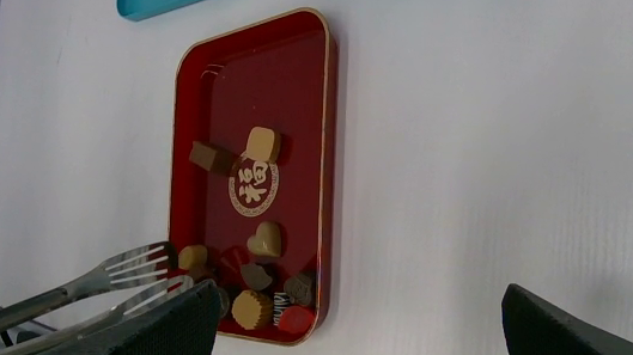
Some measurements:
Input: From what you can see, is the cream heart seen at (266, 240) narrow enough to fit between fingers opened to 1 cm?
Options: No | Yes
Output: No
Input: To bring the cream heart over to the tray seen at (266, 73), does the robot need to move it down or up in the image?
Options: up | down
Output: up
